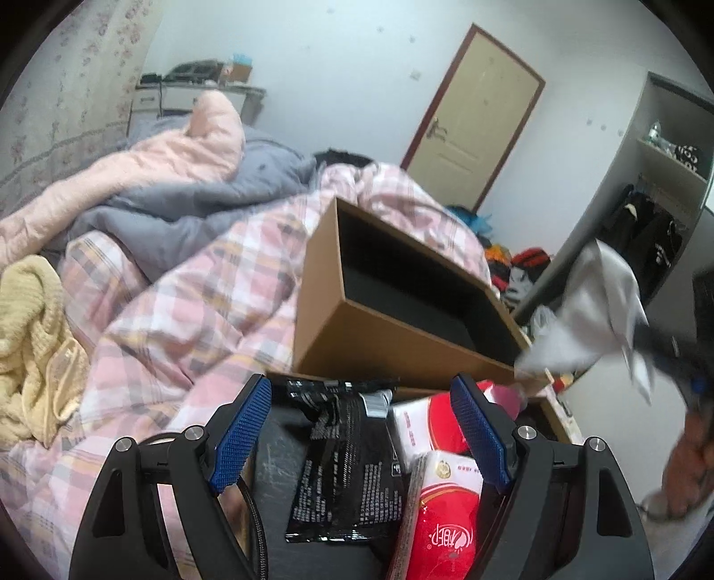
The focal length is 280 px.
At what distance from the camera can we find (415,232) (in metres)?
0.55

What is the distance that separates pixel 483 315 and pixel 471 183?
88.14 inches

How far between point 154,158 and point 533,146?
2568 mm

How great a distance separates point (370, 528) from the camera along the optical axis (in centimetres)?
11.8

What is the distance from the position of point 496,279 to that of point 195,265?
154.9 cm

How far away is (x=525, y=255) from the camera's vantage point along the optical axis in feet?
5.27

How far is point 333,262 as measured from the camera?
0.700 ft

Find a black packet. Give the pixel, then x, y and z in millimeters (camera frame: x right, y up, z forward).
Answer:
(343, 464), at (-9, -91, 134)

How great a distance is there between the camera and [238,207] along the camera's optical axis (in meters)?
0.41

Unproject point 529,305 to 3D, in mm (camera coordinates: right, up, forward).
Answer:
(865, -20, 1209)

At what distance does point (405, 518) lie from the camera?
0.12 m

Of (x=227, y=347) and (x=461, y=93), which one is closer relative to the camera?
(x=227, y=347)

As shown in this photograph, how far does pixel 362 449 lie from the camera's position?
140 millimetres

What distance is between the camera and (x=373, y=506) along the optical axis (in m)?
0.13

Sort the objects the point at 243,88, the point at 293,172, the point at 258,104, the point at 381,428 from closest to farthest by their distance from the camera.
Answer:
1. the point at 381,428
2. the point at 293,172
3. the point at 243,88
4. the point at 258,104

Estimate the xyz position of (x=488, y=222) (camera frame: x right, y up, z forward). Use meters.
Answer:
(1.169, 0.715, 2.232)

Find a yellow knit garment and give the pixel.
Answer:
(31,338)

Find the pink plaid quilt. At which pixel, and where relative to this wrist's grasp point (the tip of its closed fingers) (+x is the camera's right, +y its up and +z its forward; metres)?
[187,312], offset (-0.187, 0.023, 0.126)

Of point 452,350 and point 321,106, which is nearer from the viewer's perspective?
point 452,350

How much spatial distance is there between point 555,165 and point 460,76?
1.02m
